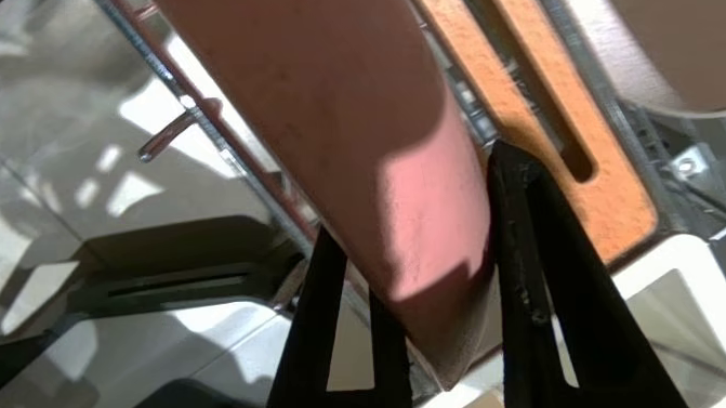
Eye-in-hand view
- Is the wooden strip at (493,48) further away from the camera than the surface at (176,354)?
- no
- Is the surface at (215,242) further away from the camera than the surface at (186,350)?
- yes
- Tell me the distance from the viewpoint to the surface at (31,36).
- 75.1 cm
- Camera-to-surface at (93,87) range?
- 76.9 cm
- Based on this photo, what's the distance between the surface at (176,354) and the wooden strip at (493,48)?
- 47.5 cm
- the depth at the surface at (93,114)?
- 77.7 cm
